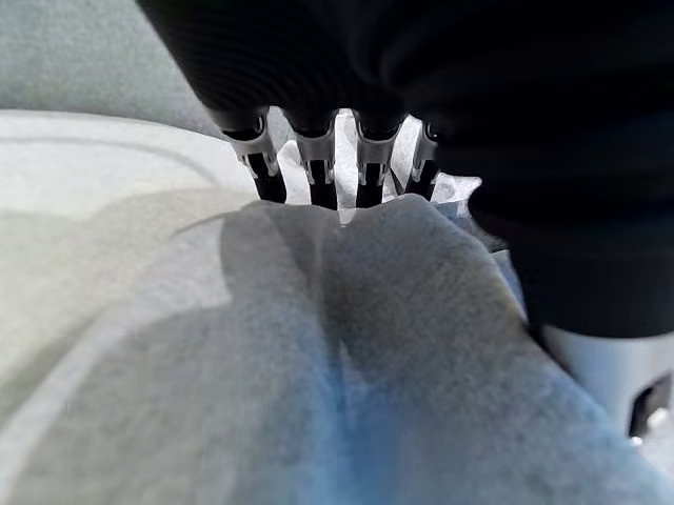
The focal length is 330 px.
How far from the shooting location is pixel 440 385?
73 mm

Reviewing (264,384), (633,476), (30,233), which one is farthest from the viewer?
(30,233)

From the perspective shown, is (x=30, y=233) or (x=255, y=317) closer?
(x=255, y=317)

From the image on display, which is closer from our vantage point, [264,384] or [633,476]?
[633,476]

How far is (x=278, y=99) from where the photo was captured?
7.8 cm

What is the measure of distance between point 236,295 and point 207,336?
15 mm

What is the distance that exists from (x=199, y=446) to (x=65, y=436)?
0.091 ft

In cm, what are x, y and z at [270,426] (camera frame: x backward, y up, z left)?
(-6.7, -3.2, 1.5)

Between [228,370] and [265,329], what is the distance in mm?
14

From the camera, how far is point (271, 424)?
2.65 inches

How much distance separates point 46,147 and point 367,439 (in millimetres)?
224

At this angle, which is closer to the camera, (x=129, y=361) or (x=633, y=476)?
(x=633, y=476)

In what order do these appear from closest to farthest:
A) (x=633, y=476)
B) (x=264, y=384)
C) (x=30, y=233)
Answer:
(x=633, y=476) < (x=264, y=384) < (x=30, y=233)

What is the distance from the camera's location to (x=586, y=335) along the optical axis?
0.200 feet

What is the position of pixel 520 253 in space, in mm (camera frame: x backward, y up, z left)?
(-62, 3, -33)

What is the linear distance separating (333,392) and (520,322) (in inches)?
1.81

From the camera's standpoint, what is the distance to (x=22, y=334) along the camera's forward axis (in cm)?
10.5

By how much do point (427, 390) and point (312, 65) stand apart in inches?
2.85

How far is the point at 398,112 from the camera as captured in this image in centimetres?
8.7

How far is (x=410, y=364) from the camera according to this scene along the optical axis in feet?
0.26

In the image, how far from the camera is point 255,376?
2.96 inches

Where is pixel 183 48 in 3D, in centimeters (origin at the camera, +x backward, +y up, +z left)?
(-6.5, 4.4, 3.2)

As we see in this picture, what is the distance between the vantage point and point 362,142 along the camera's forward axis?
0.12m
